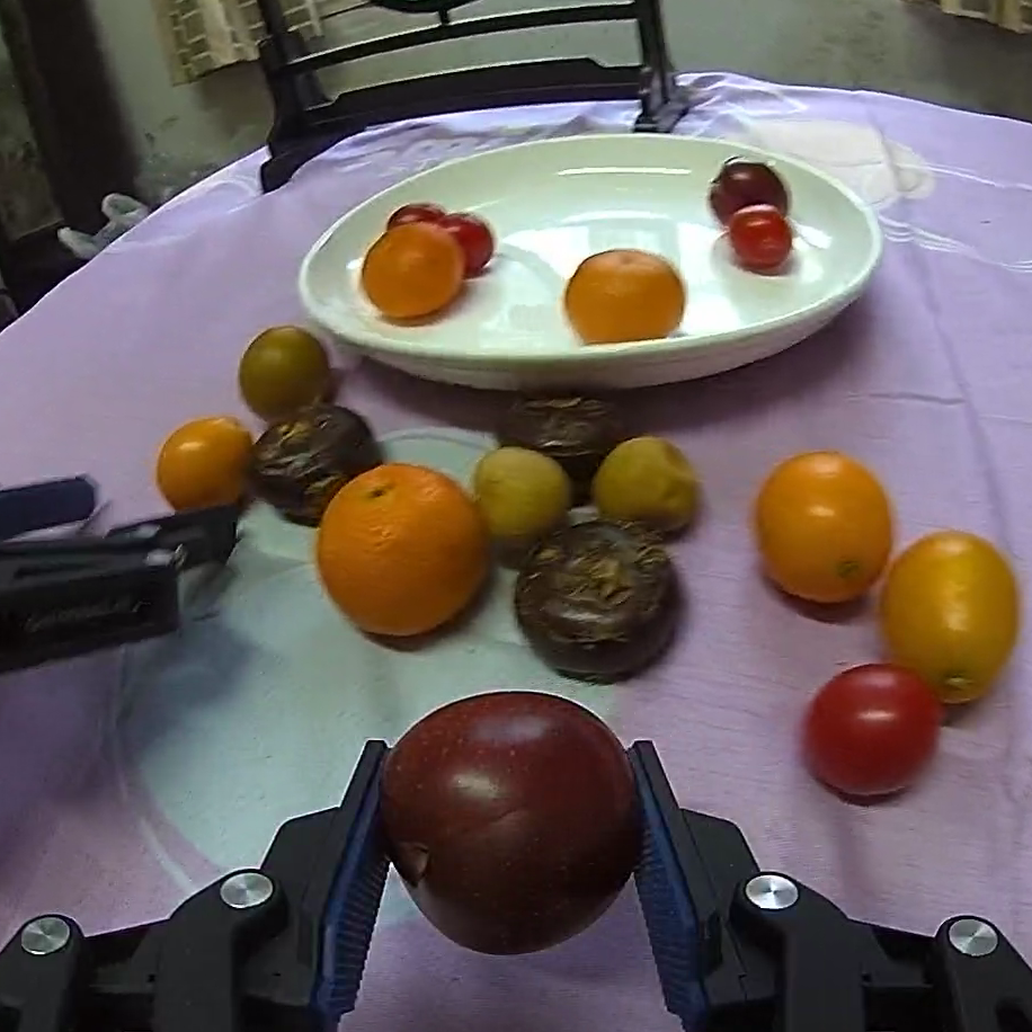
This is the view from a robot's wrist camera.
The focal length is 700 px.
> What's the minimum gripper opening that fits around the orange at (405, 542)? Answer in a sentence.
The real-world width of the orange at (405, 542) is close to 4.4 centimeters.
> Identify the one closer to the camera: the orange at (405, 542) or the white dish. Answer in a sentence.
Between the orange at (405, 542) and the white dish, the one closer to the camera is the orange.
> Next, the distance between the white dish at (554, 201) and the red cherry tomato at (762, 237). Answer in a sentence.
A string stretched from the white dish at (554, 201) to the red cherry tomato at (762, 237) would measure 13.8 centimeters.
> Along the viewing direction, how far away is the red cherry tomato at (762, 237)? Answer in a sentence.
Looking through the camera, the red cherry tomato at (762, 237) is about 25.3 centimeters away.
